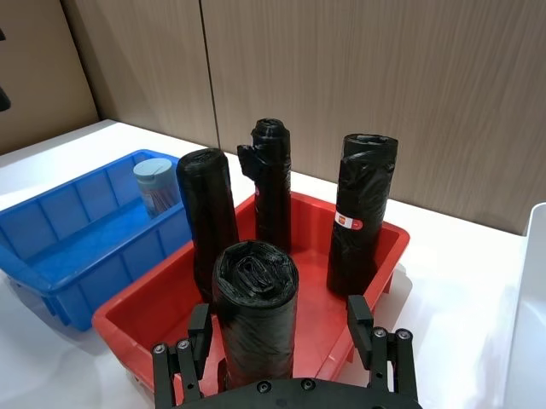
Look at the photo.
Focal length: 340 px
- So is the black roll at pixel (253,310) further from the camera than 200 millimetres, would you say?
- nope
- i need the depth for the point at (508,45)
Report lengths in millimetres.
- 343 millimetres
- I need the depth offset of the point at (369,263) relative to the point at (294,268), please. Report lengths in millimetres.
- 159 millimetres
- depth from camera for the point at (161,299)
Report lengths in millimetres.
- 303 millimetres
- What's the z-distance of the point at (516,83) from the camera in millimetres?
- 354 millimetres
